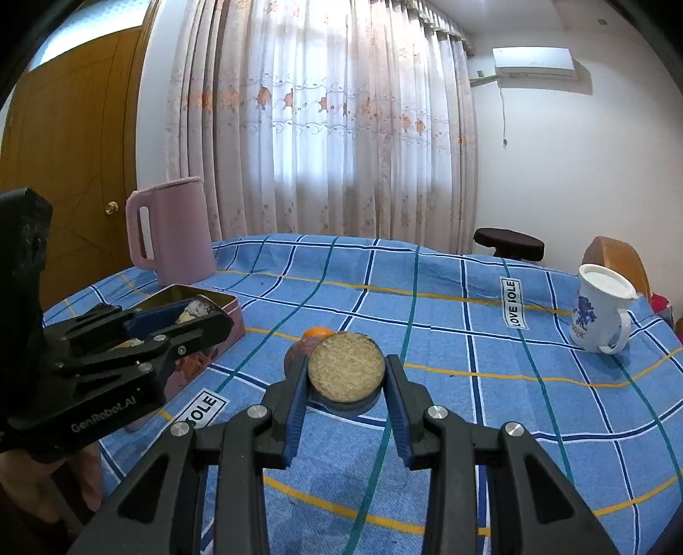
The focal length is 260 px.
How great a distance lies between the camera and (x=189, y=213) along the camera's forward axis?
0.433 metres

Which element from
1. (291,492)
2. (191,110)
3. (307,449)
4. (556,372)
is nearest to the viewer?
(291,492)

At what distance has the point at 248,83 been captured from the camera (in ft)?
2.842

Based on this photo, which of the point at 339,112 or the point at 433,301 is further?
the point at 339,112

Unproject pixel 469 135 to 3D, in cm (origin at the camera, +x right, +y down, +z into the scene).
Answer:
(113.1, -143.3, 185.5)

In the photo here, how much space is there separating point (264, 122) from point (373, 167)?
693 millimetres

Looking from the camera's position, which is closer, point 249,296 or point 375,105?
point 249,296

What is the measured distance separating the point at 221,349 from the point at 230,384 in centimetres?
5.8

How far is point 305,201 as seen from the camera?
1.303 meters

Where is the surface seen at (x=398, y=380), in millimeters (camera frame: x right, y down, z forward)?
(21, 34, 97)

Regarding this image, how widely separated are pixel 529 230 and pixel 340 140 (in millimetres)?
1842

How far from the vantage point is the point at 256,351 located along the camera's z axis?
0.273 m

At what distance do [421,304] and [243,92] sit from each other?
1209mm

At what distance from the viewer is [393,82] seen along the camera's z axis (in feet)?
4.112

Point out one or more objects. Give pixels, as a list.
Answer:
- orange fruit (318, 331)

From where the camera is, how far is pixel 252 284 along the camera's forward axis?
17.72 inches

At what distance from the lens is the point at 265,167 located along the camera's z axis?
3.460 ft

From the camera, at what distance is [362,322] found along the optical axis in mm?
327
